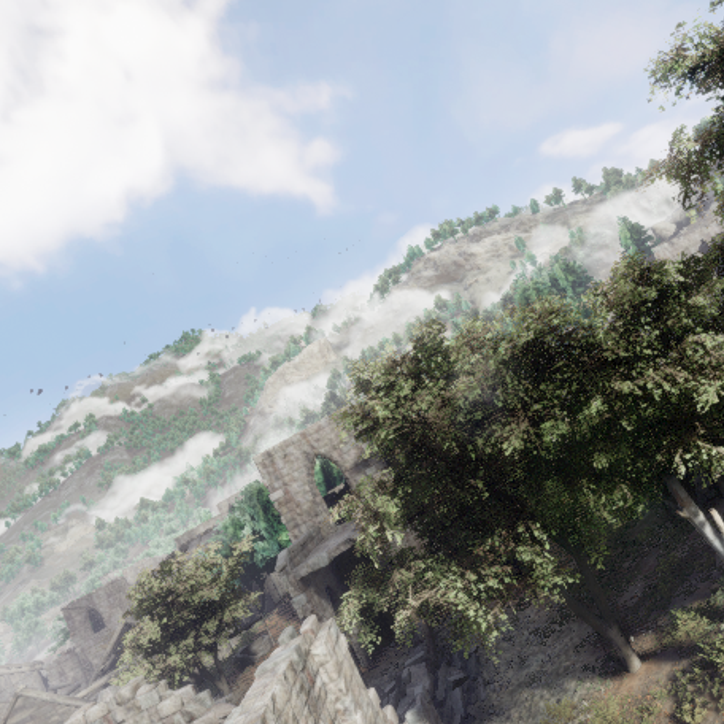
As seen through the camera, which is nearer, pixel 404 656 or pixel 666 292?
pixel 666 292

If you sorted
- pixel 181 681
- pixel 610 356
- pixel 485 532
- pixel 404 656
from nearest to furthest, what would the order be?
pixel 610 356, pixel 485 532, pixel 404 656, pixel 181 681

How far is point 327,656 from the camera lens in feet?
35.5

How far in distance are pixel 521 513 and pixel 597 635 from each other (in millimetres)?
6650

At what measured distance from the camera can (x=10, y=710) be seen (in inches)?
1240

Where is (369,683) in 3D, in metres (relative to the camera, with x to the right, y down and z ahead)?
(0.44, 13.43, 22.19)

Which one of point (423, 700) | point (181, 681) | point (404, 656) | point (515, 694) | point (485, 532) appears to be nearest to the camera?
point (485, 532)

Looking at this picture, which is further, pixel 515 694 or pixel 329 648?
pixel 515 694

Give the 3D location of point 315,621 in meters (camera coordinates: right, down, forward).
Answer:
(-0.96, 5.70, 11.69)

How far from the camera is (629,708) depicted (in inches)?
476

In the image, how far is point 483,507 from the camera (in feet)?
43.5

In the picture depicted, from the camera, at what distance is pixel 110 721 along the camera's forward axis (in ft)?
52.6

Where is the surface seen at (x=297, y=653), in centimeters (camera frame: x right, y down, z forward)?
(-116, 553, 1018)

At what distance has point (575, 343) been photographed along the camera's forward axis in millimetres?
11427

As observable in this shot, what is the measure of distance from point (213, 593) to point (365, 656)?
776 cm

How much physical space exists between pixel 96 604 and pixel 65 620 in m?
3.65

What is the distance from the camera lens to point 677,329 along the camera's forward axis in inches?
401

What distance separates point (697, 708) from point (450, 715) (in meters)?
8.54

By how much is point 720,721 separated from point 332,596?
16503mm

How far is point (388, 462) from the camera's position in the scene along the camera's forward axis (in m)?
27.0

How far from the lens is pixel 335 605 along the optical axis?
23.8 m

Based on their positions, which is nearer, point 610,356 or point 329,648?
point 610,356

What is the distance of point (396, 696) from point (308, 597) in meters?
4.81
